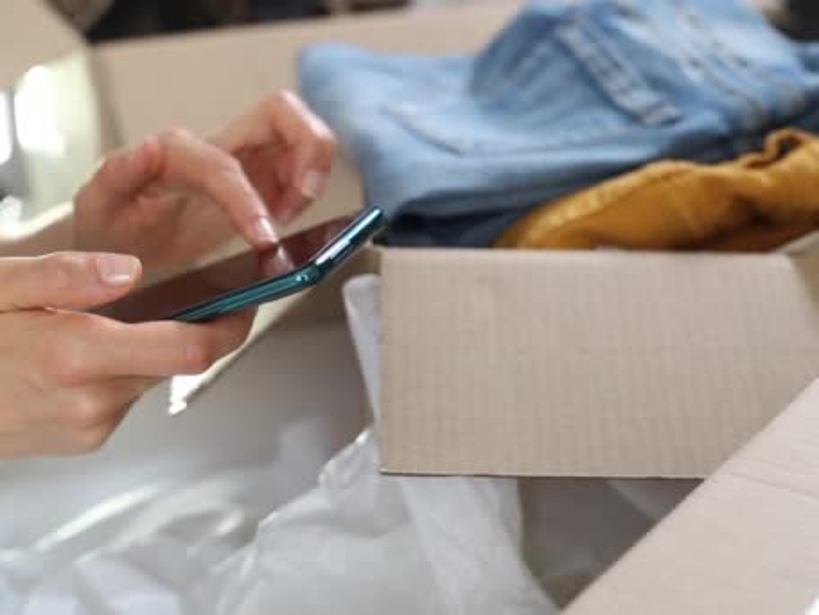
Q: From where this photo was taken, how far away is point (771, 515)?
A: Approximately 61.1cm.
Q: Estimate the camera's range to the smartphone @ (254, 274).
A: Approximately 77.0cm.
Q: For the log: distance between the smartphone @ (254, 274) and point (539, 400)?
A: Approximately 15.2cm.
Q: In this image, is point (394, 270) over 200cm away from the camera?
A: No.
